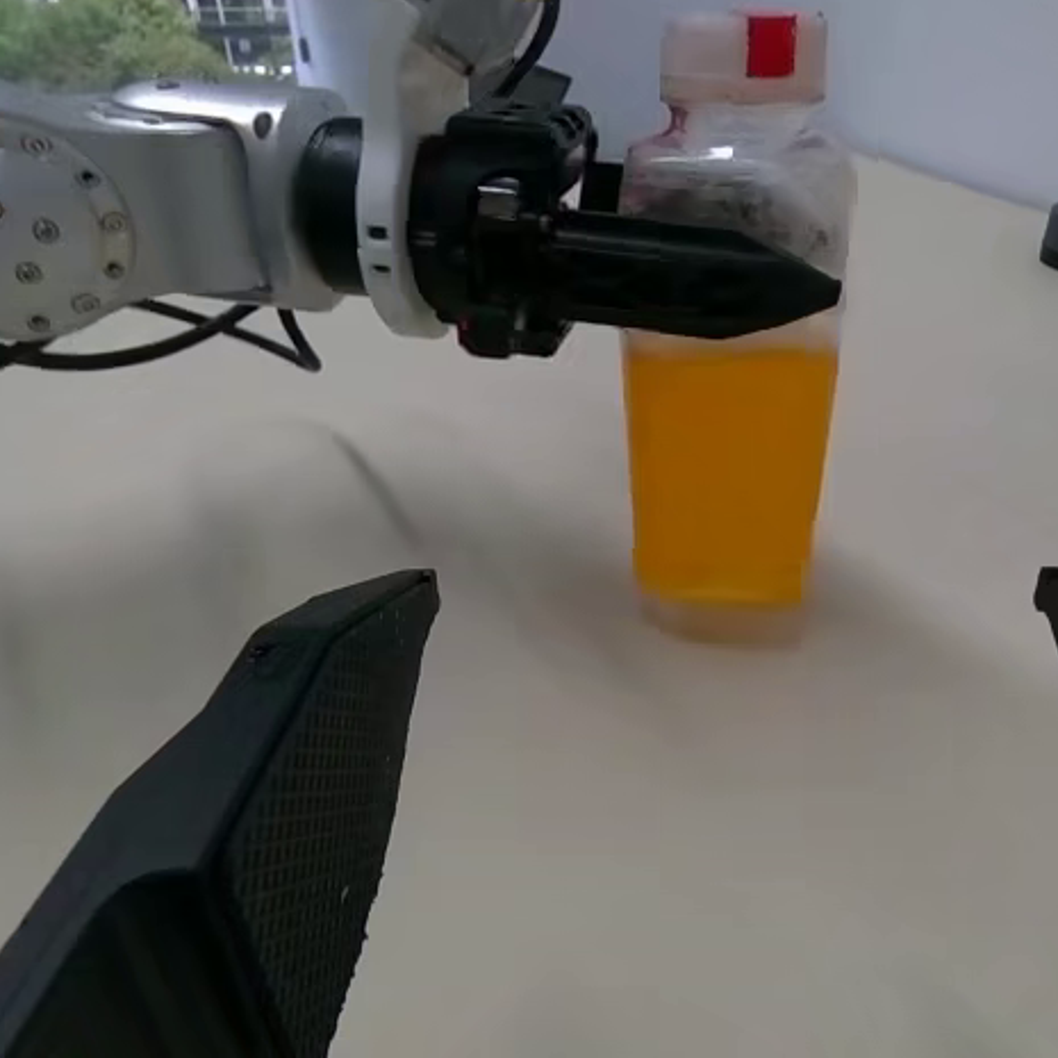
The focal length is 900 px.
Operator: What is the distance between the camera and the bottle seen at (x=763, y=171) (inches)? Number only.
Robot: 8.9
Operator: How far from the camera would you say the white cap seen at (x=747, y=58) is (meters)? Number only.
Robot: 0.233
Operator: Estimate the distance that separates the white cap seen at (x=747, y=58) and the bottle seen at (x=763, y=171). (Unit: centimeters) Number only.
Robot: 3.3
